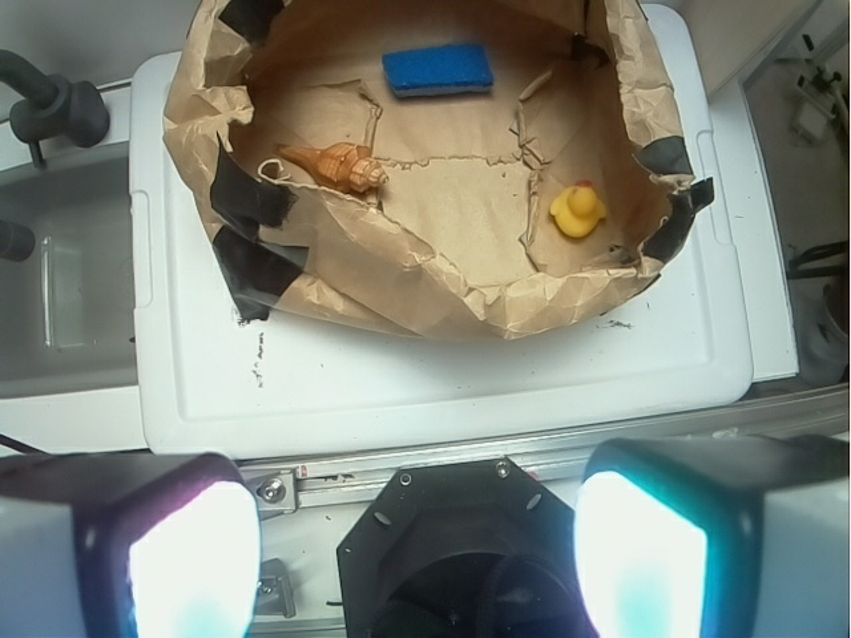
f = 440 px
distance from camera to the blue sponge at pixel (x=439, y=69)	283 mm
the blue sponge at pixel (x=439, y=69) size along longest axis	69 mm
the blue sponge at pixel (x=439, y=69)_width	32 mm
